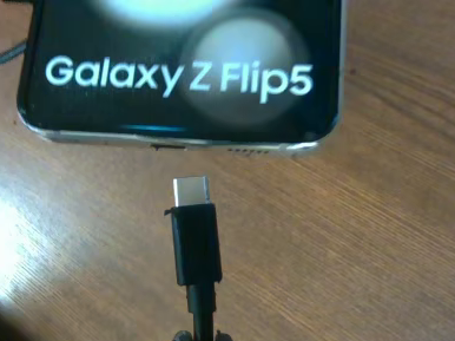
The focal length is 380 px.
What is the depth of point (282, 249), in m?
0.289
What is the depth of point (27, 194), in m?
0.346
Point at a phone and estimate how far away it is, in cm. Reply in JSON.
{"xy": [182, 74], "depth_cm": 8.2}
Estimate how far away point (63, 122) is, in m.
0.082
